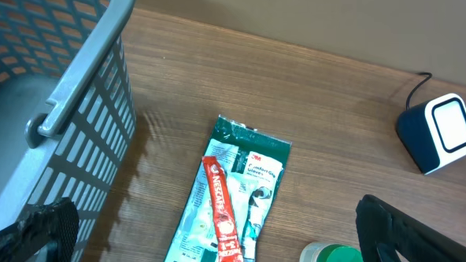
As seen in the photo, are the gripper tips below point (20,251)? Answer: No.
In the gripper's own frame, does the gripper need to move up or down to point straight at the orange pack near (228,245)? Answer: Down.
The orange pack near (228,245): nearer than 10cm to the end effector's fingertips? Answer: No.
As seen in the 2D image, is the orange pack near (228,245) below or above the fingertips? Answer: Below.
